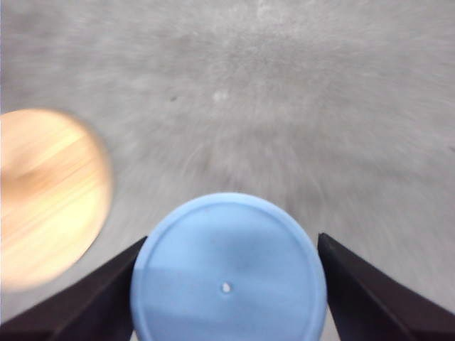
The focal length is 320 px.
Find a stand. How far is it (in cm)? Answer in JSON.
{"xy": [46, 199], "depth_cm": 25.7}
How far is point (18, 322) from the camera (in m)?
0.070
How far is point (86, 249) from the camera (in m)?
0.256
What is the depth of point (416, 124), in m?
0.249
